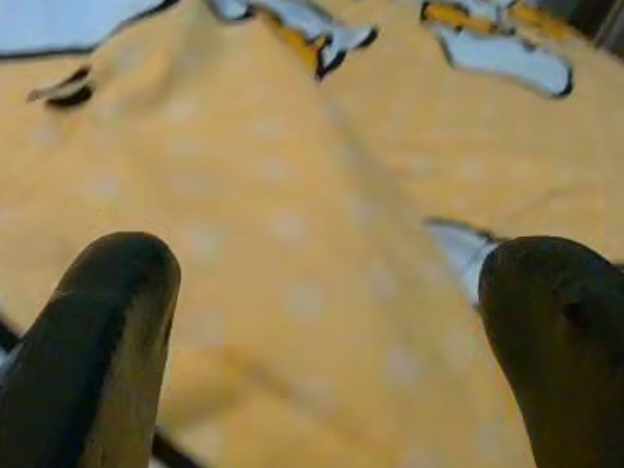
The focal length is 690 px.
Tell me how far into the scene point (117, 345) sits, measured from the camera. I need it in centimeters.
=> 7.1 cm.
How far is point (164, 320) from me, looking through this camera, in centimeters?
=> 9.9 cm.
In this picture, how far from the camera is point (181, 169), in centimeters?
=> 20.4 cm.
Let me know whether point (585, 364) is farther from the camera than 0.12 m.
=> No.
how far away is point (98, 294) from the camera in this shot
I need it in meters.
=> 0.079 m.
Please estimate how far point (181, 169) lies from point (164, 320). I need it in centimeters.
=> 11.1 cm.
